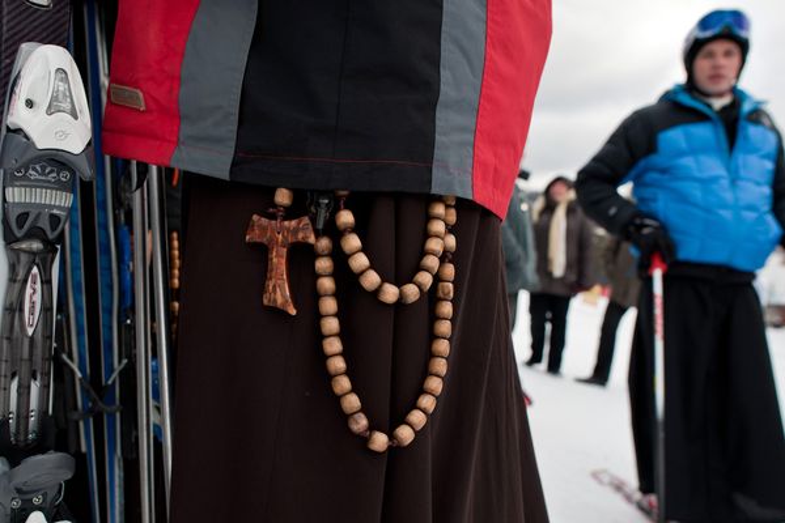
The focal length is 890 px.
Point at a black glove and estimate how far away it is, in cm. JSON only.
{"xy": [649, 241], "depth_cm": 302.2}
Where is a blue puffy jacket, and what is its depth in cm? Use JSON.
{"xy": [694, 178], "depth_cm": 300.3}
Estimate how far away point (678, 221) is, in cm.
303.8
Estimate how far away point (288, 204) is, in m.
1.666
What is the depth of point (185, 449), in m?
1.716
